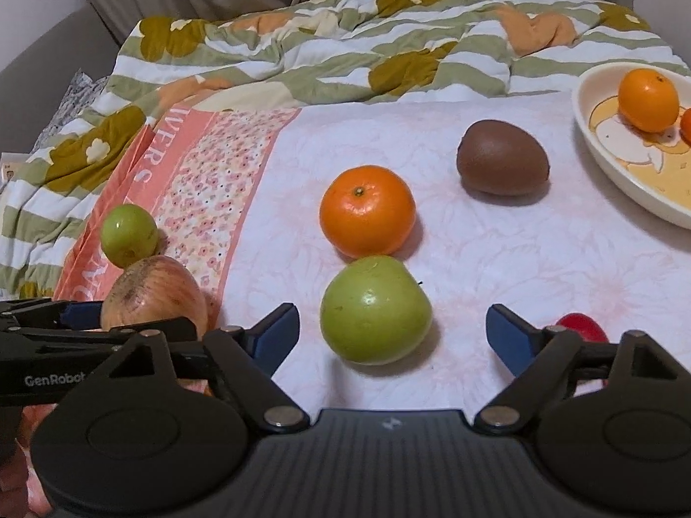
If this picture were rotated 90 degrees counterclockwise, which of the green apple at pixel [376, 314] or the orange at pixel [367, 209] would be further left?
the orange
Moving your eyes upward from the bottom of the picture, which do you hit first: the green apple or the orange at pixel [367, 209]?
the green apple
